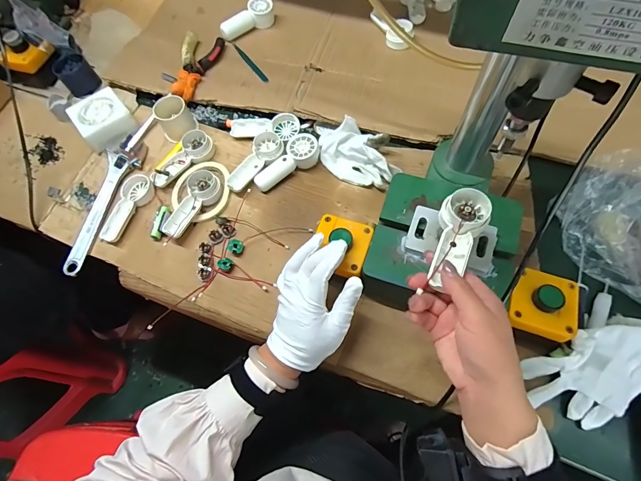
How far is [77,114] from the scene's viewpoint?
58.2 centimetres

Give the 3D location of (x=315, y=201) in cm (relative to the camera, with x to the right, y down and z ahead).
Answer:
(-0.8, -5.7, 52.5)

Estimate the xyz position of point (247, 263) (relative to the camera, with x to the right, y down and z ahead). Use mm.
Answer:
(-102, 32, 492)

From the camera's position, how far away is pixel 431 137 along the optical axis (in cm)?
54.6

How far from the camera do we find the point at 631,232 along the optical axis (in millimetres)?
418

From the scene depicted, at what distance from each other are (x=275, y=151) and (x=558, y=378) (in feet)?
1.522

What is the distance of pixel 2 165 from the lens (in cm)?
58.5

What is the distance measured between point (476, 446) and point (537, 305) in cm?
17.4

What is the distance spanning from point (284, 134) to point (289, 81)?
11.4cm

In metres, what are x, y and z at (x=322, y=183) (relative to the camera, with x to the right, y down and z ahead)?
(0.003, -0.085, 0.535)

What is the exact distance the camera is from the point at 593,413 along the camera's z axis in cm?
37.3

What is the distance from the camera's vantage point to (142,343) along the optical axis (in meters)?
1.144

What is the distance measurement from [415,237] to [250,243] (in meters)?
0.227

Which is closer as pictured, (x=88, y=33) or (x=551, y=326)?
(x=551, y=326)

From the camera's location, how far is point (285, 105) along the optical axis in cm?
60.2

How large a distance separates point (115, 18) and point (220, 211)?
1.668ft

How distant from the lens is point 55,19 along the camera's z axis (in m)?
0.718

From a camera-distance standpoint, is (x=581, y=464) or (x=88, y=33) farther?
(x=88, y=33)

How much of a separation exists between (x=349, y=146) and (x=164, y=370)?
3.061 feet

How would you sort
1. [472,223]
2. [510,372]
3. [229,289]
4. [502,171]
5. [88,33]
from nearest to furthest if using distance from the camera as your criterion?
[510,372], [472,223], [229,289], [502,171], [88,33]

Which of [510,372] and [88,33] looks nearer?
[510,372]

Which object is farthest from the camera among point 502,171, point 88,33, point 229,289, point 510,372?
point 88,33

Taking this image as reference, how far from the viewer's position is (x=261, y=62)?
651 millimetres
